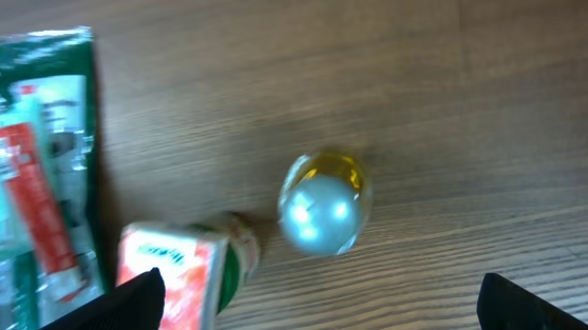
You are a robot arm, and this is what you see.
offset from gripper axis to the green packet at (41, 76): Left 24.9 centimetres and up 1.7 centimetres
the green packet at (41, 76) depth along approach from the fingertips: 23.2 centimetres
